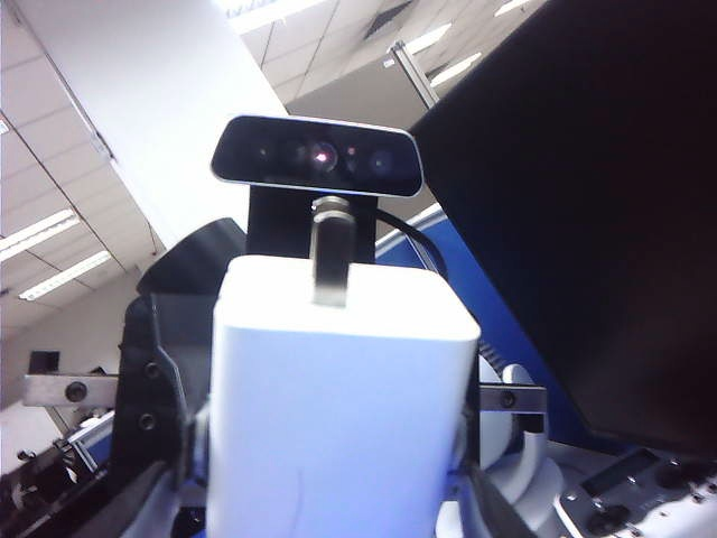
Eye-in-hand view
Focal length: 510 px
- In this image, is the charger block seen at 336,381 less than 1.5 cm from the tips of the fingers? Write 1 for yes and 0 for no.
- 0
